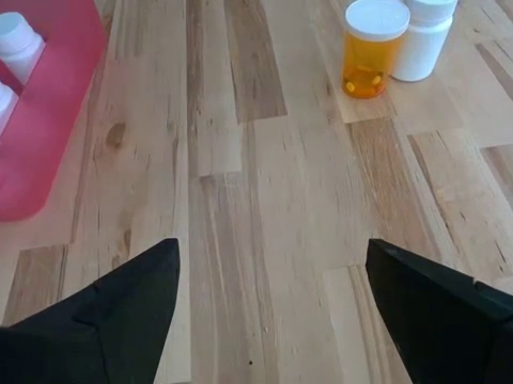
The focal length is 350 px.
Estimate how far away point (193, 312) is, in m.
0.22
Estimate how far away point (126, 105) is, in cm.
33.1
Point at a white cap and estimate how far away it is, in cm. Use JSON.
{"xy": [378, 17], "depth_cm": 24.8}
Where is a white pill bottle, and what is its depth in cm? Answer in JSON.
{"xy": [425, 36], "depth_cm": 26.2}
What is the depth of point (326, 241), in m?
0.24
